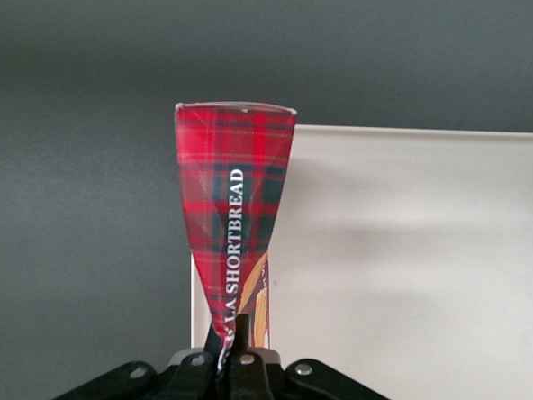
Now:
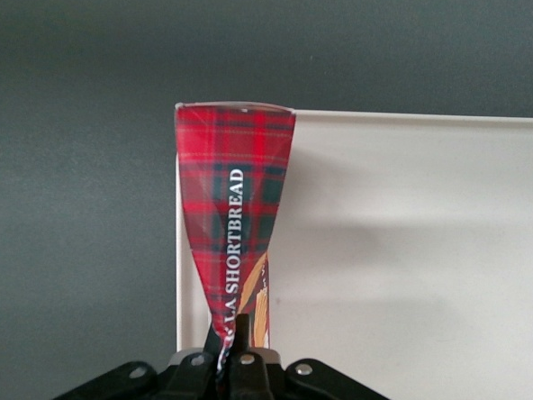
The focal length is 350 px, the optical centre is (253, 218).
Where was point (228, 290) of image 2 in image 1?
moved
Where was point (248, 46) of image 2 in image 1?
[240, 63]
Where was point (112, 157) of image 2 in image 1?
[118, 163]
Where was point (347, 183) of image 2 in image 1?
[330, 186]
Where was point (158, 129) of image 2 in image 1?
[159, 138]
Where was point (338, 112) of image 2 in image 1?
[321, 122]
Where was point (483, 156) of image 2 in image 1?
[450, 161]
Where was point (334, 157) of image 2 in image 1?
[318, 163]
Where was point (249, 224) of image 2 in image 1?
moved
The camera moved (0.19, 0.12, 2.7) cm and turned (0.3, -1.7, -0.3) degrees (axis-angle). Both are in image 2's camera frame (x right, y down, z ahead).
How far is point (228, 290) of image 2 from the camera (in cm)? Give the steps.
Match in image 1: it moved, so can't triangulate
Depth by eye ~ 11.5 cm
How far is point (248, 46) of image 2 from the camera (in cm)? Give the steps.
Match in image 1: (240, 63)
Lens distortion: small
Without the rotation = (240, 63) rotated by (-0.3, 1.7, 0.3) degrees = (251, 65)
Parallax in y = 65 - 46 = 19 px
Pixels from centre = 65 - 218 = -153 px
Depth = (focal length * move down - pixels from centre * move ahead) / parallax = (350 * 0.12 - (-153) * 2.7) / 19 = (42 - (-413.1)) / 19 = 455.1 / 19 = 24.0 cm
